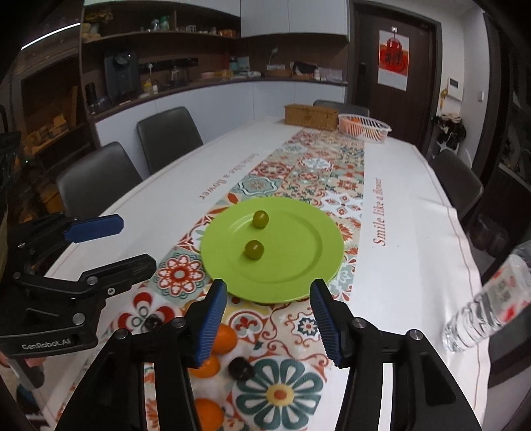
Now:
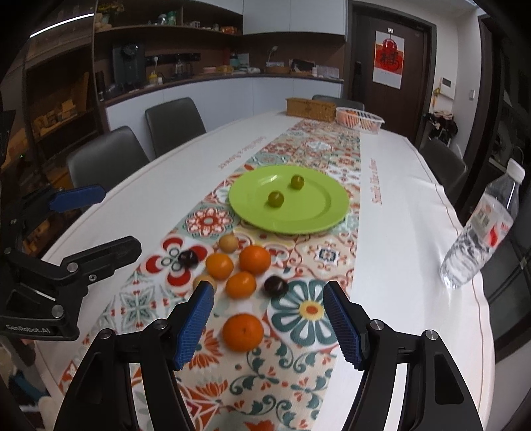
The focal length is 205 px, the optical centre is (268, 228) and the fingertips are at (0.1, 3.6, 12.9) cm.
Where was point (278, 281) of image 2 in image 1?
[243, 366]
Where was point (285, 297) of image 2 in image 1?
[252, 379]
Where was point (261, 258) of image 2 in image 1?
[225, 338]
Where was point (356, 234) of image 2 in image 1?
[348, 295]
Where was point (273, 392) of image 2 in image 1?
out of view
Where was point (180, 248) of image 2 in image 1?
[149, 308]
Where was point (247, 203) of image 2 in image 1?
[219, 254]
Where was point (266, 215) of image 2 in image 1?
[241, 271]
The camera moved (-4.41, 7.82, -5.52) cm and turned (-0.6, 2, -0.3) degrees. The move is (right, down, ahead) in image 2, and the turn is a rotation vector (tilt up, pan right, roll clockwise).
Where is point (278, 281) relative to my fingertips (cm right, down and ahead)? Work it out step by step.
Match in image 1: (243, 366)
Lens distortion: too large to triangulate
Depth ≈ 22.6 cm
Right of the camera ≈ 1.1 cm
Down from the camera ≈ 6.0 cm
From the fingertips = (right, down, depth) - fingertips = (1.1, 6.0, 22.6) - (0.1, 3.6, 12.9) = (1.0, 2.4, 9.7) cm
Is that point where the fingertips would close? no
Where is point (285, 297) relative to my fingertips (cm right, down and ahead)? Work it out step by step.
Match in image 1: (252, 379)
Lens distortion: too large to triangulate
Depth ≈ 23.4 cm
Right of the camera ≈ 2.0 cm
Down from the camera ≈ 8.3 cm
From the fingertips = (right, down, depth) - fingertips = (2.0, 8.3, 23.4) - (0.1, 3.6, 12.9) = (1.9, 4.7, 10.5) cm
Is that point where the fingertips would close? no
